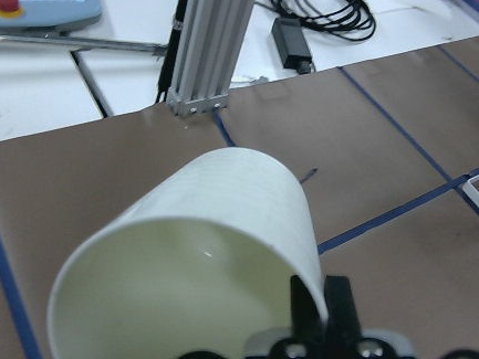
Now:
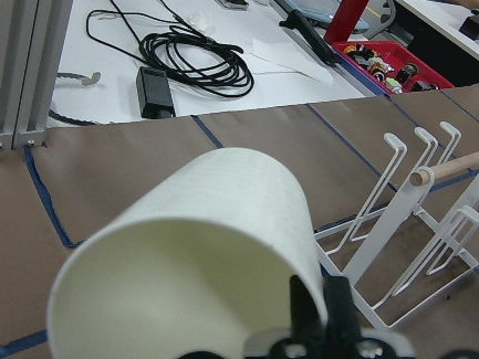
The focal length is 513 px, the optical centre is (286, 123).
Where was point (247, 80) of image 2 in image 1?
[369, 21]
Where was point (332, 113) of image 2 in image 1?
[463, 53]
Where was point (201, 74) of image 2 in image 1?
[329, 19]
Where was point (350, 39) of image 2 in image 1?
out of view
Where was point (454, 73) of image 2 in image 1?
out of view
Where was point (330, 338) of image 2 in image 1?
on the gripper
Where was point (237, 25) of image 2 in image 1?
out of view
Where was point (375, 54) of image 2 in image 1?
out of view
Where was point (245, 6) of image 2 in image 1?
out of view
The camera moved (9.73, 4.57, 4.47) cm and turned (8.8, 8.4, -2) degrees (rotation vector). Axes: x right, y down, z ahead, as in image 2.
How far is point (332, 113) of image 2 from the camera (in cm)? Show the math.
In image 1: (463, 53)
Lens distortion: small
Without the rotation = (463, 53) rotated by (-8.8, -8.4, 2) degrees = (382, 138)
Disparity in x = 382 - 332 = 50 px
Pixels from centre = 382 - 286 = 96 px
Depth = (focal length * move right - pixels from centre * move ahead) / disparity = (513 * 9.73 - 96 * 4.47) / 50 = (4991.49 - 429.12) / 50 = 4562.37 / 50 = 91.2 cm
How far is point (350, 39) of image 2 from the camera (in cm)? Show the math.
In image 1: out of view, so can't triangulate
Depth by eye ~ 142.7 cm
